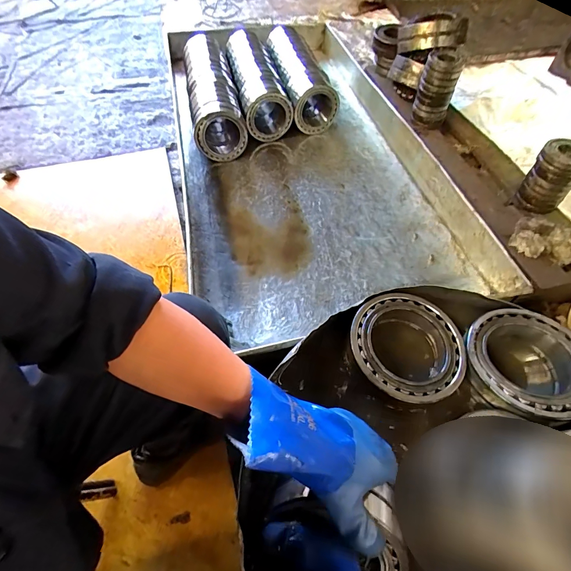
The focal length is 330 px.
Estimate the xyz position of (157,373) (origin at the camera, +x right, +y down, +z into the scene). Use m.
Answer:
(-0.119, 0.081, 0.306)

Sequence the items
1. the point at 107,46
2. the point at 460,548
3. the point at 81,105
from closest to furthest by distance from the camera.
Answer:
1. the point at 460,548
2. the point at 81,105
3. the point at 107,46

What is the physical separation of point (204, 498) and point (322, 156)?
3.246 feet

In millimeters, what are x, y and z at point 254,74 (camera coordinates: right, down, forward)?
(-100, -676, 1058)

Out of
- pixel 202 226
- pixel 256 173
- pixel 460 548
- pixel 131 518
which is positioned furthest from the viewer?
pixel 256 173

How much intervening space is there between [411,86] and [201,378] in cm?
121.5

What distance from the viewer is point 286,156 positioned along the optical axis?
1102 mm

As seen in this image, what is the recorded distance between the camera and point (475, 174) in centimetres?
109.3

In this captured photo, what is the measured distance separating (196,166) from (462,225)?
0.795 m

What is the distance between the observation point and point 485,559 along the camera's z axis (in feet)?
1.160

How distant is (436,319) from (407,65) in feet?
3.205

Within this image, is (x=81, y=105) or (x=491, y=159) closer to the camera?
(x=491, y=159)

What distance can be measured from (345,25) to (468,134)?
808 mm

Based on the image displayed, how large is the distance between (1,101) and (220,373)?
177.1 cm

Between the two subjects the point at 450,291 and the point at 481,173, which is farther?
the point at 481,173

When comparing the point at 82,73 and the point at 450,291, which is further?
the point at 82,73

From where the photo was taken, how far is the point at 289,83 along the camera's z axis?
1.069 m

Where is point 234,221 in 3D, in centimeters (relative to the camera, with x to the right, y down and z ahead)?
(-14.7, -18.4, 94.3)

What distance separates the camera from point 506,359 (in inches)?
21.11

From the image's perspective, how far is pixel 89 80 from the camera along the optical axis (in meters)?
1.464

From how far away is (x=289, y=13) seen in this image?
1.585m

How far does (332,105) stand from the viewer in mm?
1024

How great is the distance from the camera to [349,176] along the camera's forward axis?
1.006m
